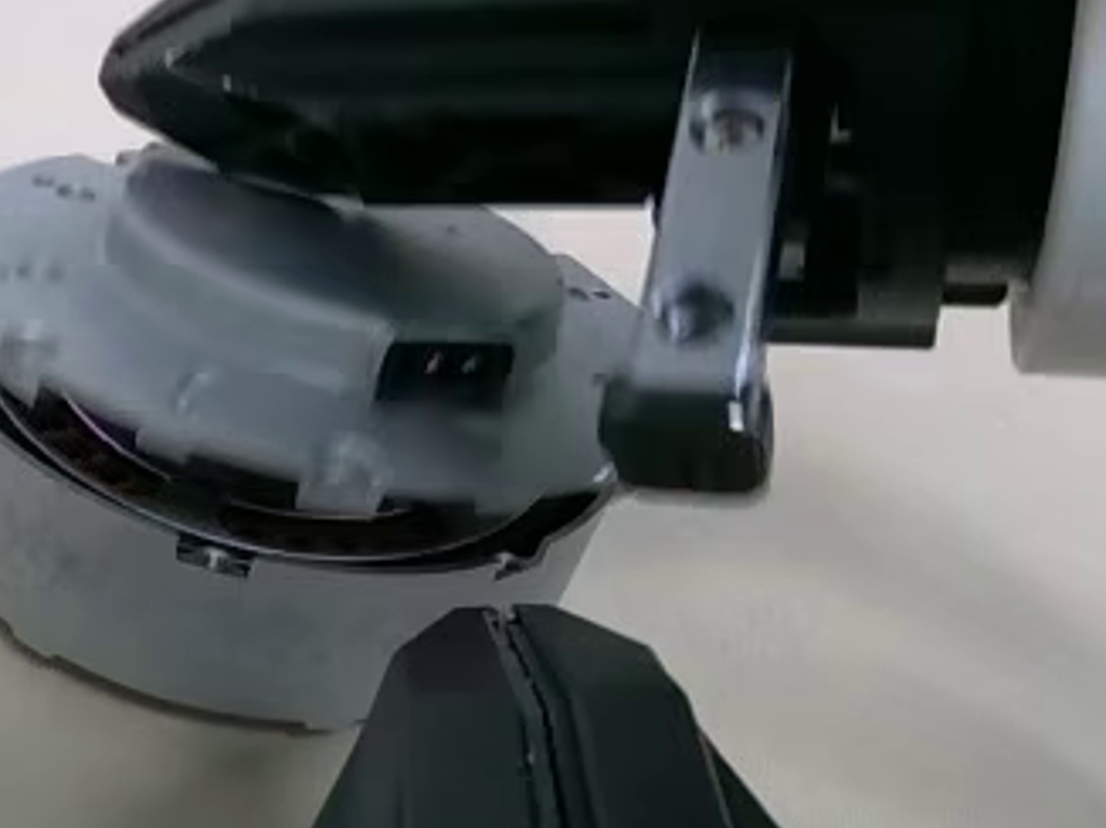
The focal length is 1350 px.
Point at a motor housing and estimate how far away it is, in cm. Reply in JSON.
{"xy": [72, 554], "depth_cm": 14.8}
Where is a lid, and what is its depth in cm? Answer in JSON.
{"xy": [276, 317], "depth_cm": 14.7}
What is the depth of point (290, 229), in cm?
15.9
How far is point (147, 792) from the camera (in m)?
0.154
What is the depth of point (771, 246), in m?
0.103
